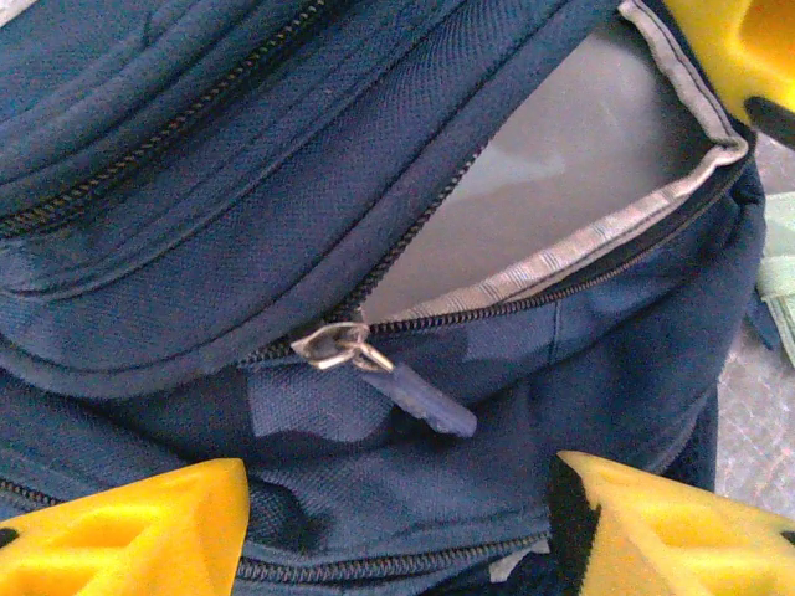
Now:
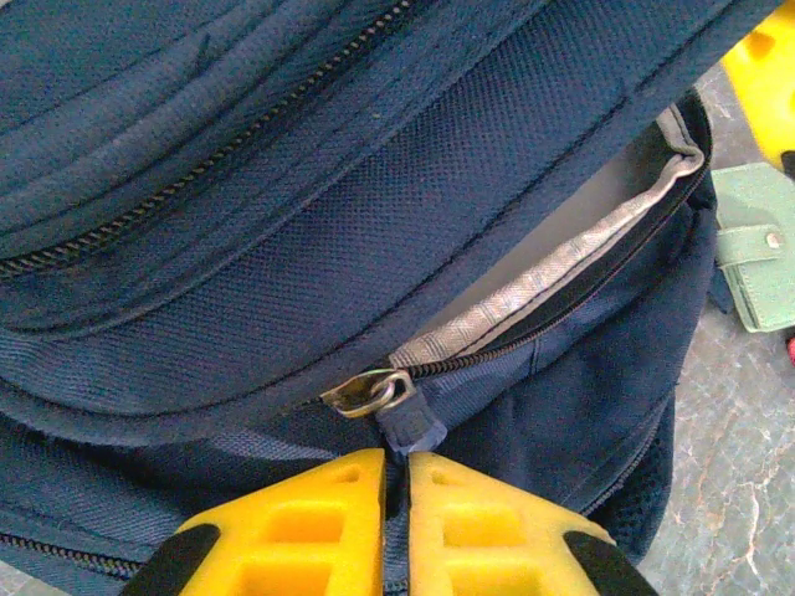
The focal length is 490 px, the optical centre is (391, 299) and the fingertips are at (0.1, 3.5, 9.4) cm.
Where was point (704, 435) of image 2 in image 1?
[744, 482]
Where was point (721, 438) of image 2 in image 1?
[763, 490]
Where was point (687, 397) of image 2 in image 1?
[723, 439]
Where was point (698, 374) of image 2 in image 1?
[737, 414]
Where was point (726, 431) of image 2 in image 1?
[770, 482]
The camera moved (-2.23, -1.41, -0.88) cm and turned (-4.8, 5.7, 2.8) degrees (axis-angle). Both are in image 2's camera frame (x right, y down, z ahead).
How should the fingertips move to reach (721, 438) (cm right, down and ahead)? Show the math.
In image 1: (763, 490)
Lens distortion: small
Without the rotation = (763, 490) rotated by (4.8, -5.7, -2.8) degrees = (690, 418)
Parallax in x = 690 − 721 = -31 px
Pixels from centre = 690 − 391 = 299 px
Depth = (focal length × move right − pixels from centre × move ahead) / parallax = (490 × (-2.23) − 299 × (-0.88)) / (-31) = (-1092.7 − (-263.12)) / (-31) = -829.58 / (-31) = 26.8 cm
Right of the camera ≈ 18.3 cm
Down from the camera ≈ 7.7 cm
Offset = (right, down, depth) − fingertips = (18.3, 7.7, 26.8) − (0.1, 3.5, 9.4) = (18.2, 4.2, 17.4) cm
Is that point where the fingertips would close? no
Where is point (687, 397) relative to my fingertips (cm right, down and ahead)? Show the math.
In image 1: (723, 439)
Lens distortion: small
Without the rotation = (723, 439) rotated by (4.8, -5.7, -2.8) degrees = (656, 375)
Parallax in x = 656 − 687 = -31 px
Pixels from centre = 656 − 391 = 265 px
Depth = (focal length × move right − pixels from centre × move ahead) / parallax = (490 × (-2.23) − 265 × (-0.88)) / (-31) = (-1092.7 − (-233.2)) / (-31) = -859.5 / (-31) = 27.7 cm
Right of the camera ≈ 17.0 cm
Down from the camera ≈ 5.6 cm
Offset = (right, down, depth) − fingertips = (17.0, 5.6, 27.7) − (0.1, 3.5, 9.4) = (16.9, 2.1, 18.3) cm
Is that point where the fingertips would close? no
